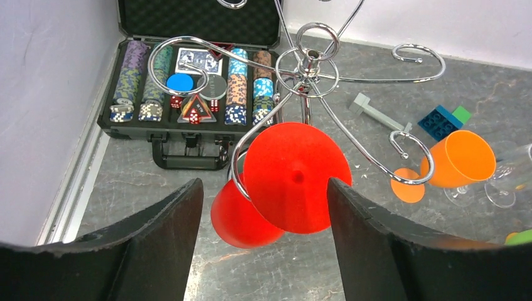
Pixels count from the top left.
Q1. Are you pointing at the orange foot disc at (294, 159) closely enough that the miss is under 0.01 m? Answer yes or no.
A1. No.

